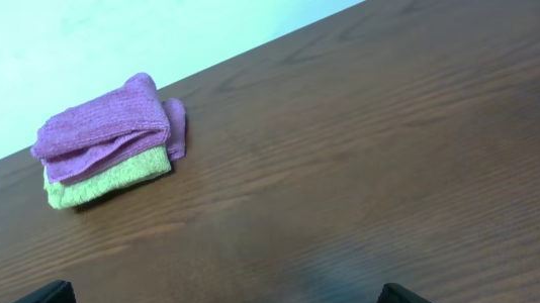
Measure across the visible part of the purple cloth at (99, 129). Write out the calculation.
Real size ≈ 19.1 cm
Endpoints: (34, 145), (184, 109)
Size in the image = √((184 − 34)² + (145 − 109)²) = 154 px
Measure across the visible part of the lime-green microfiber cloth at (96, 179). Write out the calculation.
Real size ≈ 14.3 cm
Endpoints: (46, 191), (170, 164)
Size in the image = √((170 − 46)² + (191 − 164)²) = 127 px
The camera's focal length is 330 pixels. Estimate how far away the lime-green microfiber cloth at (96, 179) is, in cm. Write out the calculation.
Depth = focal length × real size ÷ size in the image = 330 × 14.3 ÷ 127 = 37.2 cm
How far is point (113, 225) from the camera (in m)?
0.366
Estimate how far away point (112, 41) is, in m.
0.548
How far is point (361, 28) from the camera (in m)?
0.505
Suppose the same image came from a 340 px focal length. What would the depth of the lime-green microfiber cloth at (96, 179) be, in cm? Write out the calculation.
Depth = focal length × real size ÷ size in the image = 340 × 14.3 ÷ 127 = 38.3 cm
